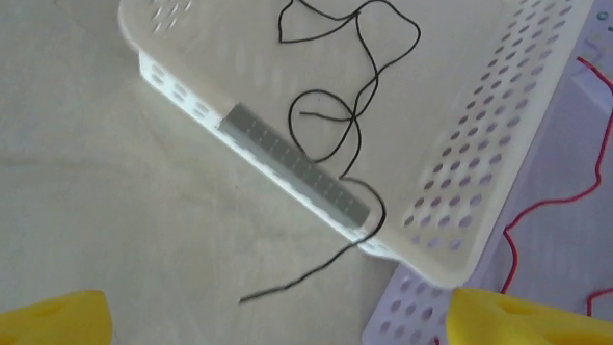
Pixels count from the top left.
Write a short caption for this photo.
Plastic baskets with loose black and red cords
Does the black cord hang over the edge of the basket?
Yes, one end of it crosses the rim and hangs outside the basket.
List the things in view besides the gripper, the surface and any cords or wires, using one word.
Baskets
Suppose you drive the end effector forward by 90 mm. Would you still come up short of the white basket at (488, 144)? (Y/N)
Y
Where's the white basket at (488, 144) relative to the claw, left or right? Tell me briefly.
Right, no doubt.
